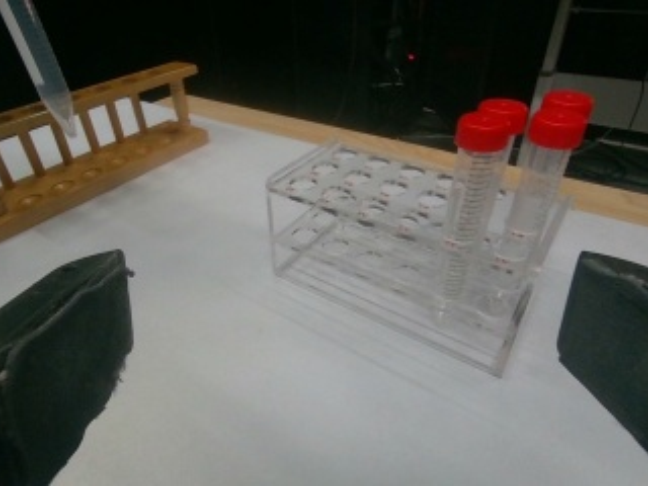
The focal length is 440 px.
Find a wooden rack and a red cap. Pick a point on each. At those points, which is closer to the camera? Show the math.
Wooden rack: at (15, 205), depth ≈ 37.4 cm
Red cap: at (482, 134), depth ≈ 17.9 cm
Comparison: 17.9 < 37.4
Closer: red cap
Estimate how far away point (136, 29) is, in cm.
137.4
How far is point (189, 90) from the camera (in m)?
1.630
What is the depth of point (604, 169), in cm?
164.3
